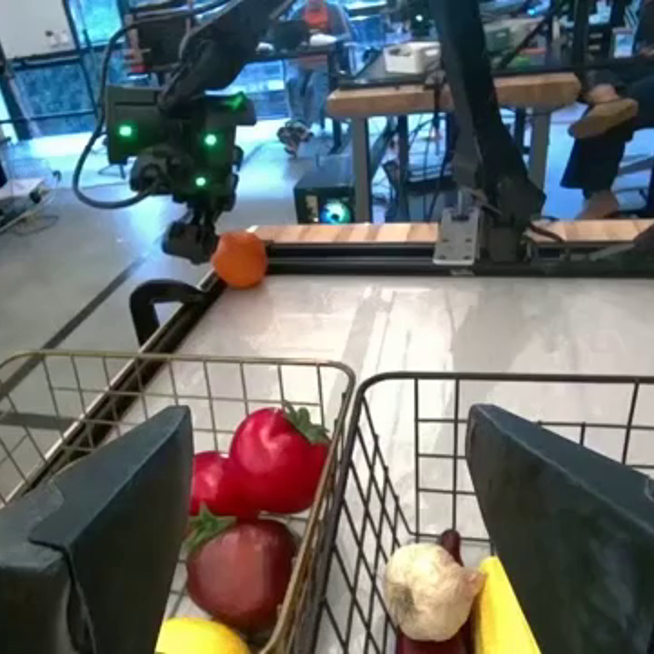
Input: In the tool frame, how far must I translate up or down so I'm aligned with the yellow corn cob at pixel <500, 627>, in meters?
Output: Shift 0.193 m down.
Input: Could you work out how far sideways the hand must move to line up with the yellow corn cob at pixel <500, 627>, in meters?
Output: 0.107 m to the right, more or less.
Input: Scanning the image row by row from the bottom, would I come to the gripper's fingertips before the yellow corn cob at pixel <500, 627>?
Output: No.
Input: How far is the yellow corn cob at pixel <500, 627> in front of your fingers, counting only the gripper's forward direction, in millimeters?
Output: Estimated 137 mm.
